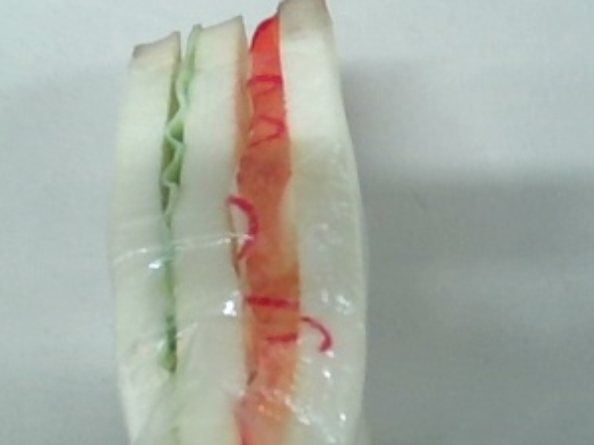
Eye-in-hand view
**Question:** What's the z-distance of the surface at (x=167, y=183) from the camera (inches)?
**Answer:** Estimated at 5.9 in.

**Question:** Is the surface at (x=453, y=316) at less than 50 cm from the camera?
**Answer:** yep

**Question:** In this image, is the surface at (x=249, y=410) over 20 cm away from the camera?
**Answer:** nope

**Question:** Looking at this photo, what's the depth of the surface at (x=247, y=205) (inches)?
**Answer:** Close to 5.7 in.

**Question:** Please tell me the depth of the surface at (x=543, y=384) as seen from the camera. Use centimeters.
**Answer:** 28.2 cm or so.

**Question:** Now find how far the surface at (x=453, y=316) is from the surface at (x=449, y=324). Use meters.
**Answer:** 0.003 m or so.

